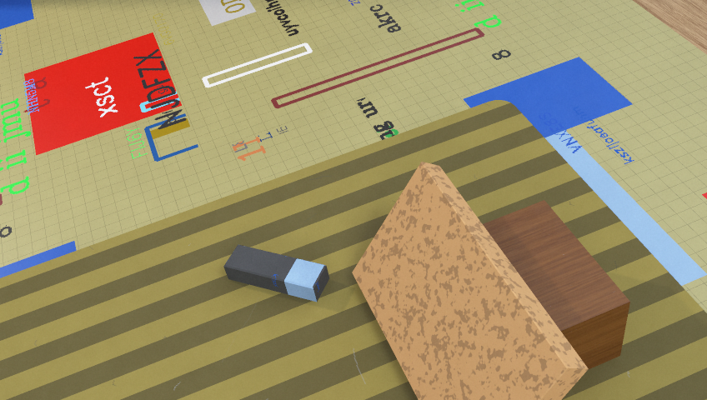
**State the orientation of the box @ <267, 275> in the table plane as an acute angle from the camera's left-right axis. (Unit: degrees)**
23°

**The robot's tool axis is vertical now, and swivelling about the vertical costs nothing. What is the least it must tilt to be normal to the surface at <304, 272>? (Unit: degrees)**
0°

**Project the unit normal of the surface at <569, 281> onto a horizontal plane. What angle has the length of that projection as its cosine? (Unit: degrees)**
90°

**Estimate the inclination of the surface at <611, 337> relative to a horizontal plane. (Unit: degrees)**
90°

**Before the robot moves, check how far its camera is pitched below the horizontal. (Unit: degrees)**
45°

